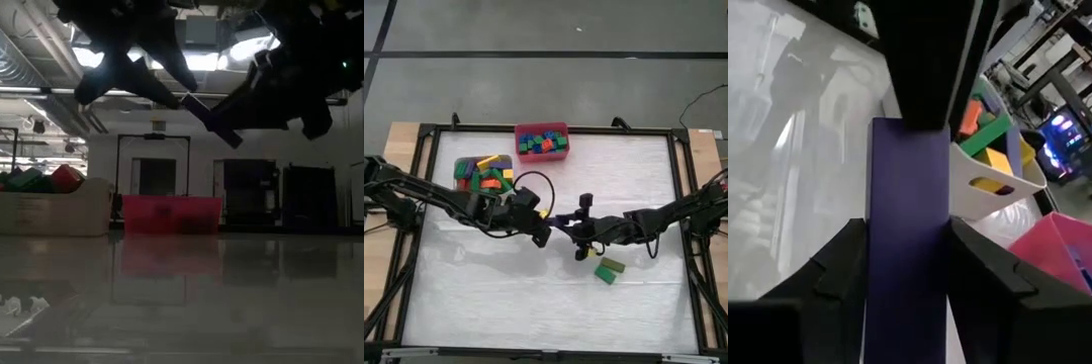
Pixel x=831, y=248 and the purple bar block located at x=908, y=182: distance in mm?
about 31 mm

Can you tell if the purple bar block located at x=908, y=182 is closer to the camera than pixel x=826, y=200? (Y/N)
Y

What distance is pixel x=1081, y=176 from the camera at in mm?
about 3260 mm

